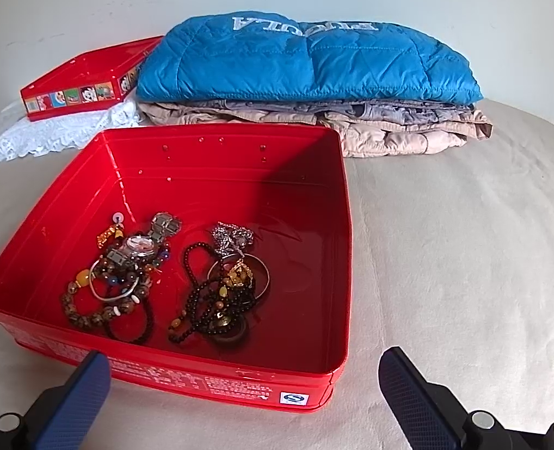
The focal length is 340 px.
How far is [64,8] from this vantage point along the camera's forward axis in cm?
54.7

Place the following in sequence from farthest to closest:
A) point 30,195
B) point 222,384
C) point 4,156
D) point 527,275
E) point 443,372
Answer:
point 4,156, point 30,195, point 527,275, point 443,372, point 222,384

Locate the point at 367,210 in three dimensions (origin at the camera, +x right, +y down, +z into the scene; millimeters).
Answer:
(88, -15, 317)

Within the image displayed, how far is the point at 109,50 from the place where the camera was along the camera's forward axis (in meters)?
0.624

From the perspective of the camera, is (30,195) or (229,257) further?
(30,195)

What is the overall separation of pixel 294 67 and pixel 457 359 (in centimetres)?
36.0

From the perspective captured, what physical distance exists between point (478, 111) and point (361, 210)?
0.277 meters

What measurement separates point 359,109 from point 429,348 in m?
0.291

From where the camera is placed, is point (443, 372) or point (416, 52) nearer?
point (443, 372)

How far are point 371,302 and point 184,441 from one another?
165 millimetres

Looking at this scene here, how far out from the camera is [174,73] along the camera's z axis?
40.3cm

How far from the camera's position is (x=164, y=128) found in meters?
0.312

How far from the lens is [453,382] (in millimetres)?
192

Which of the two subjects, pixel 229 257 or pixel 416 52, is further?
pixel 416 52

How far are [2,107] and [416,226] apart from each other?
3.642 feet

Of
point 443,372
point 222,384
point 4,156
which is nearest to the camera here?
point 222,384

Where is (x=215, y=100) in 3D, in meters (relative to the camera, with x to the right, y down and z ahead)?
(-0.078, -0.165, 0.416)

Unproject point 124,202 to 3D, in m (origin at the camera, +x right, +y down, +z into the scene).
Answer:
(-0.162, -0.026, 0.331)

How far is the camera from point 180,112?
43.8 cm

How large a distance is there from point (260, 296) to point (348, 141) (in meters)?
0.216

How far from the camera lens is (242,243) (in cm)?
27.7

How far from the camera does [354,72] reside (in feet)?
1.207

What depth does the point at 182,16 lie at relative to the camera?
0.581 meters
